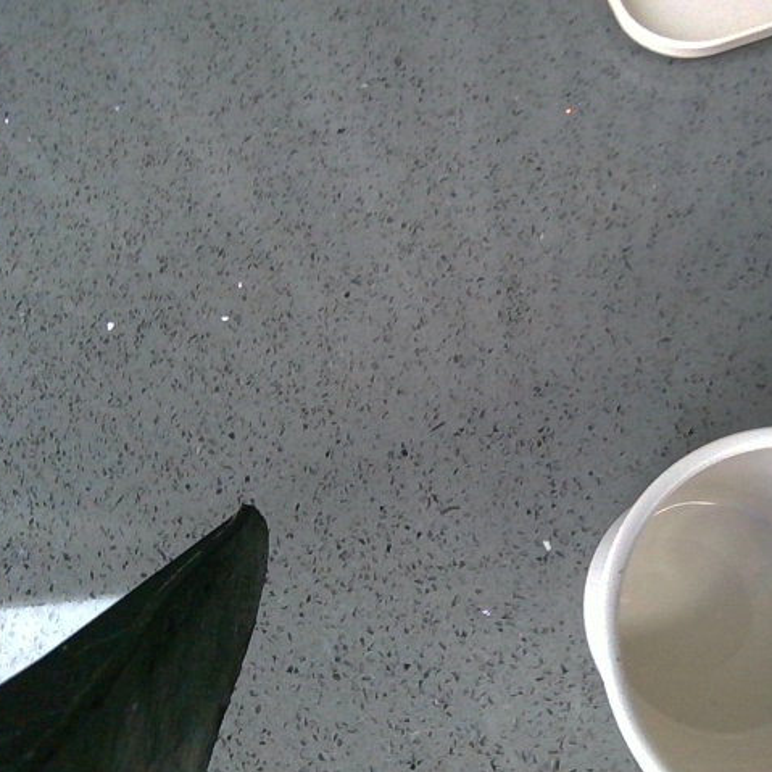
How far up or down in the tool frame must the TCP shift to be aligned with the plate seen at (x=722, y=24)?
It's 0.071 m up.
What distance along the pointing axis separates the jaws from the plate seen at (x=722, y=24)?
0.254 m in the pointing direction.
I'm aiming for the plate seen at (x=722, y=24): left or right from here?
Right, I think.
